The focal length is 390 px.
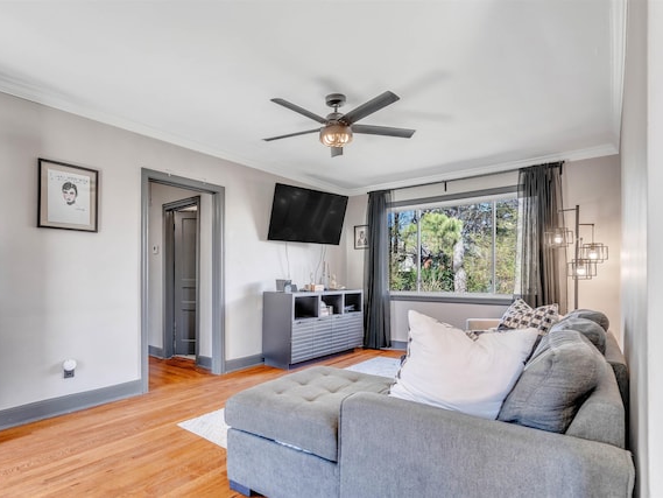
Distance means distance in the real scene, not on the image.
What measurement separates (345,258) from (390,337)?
143cm

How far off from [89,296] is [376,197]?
13.1 feet

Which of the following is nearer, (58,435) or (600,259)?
(58,435)

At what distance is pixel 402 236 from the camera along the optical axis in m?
5.79

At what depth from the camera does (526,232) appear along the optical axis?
14.9 ft

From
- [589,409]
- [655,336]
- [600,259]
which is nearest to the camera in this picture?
[655,336]

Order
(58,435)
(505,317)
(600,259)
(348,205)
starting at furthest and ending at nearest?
(348,205) > (600,259) > (505,317) > (58,435)

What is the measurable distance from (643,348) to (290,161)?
4.16 m

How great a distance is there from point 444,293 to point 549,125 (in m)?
2.49

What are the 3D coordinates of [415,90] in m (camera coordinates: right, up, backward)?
(0.61, 1.17, -2.87)

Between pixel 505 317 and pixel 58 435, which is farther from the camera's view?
pixel 505 317

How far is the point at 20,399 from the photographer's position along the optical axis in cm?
271

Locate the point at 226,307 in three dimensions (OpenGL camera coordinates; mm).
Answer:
(-1178, -652, -4291)

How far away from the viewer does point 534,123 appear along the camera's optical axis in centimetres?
351

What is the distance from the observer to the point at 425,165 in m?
4.87

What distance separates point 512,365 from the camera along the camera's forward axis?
1.42 metres

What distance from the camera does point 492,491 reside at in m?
1.22

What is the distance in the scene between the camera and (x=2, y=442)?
2434 millimetres

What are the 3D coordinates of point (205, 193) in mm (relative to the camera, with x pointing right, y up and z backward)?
(-1431, 634, -4338)

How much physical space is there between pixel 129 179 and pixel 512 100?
3294 mm

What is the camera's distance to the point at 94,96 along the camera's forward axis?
2.92m

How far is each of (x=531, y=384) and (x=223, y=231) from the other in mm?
3561

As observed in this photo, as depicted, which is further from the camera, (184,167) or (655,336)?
(184,167)
